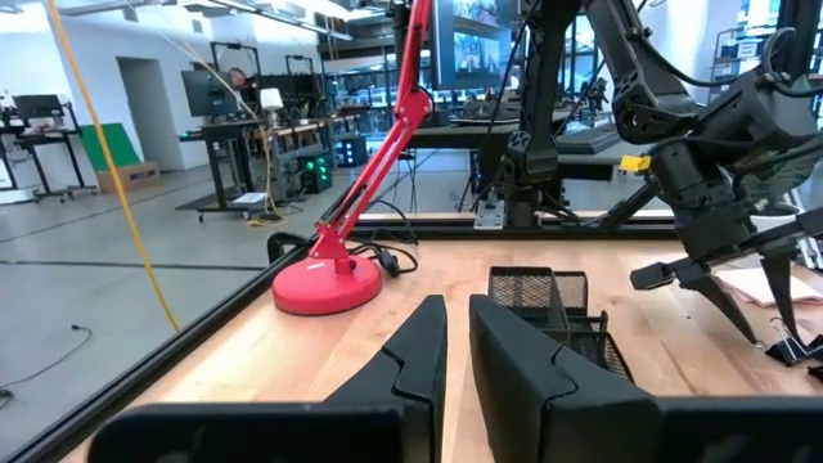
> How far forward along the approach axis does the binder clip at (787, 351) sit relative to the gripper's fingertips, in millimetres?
210mm ahead.
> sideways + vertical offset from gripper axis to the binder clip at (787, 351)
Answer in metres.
Move 0.32m right and 0.16m down.
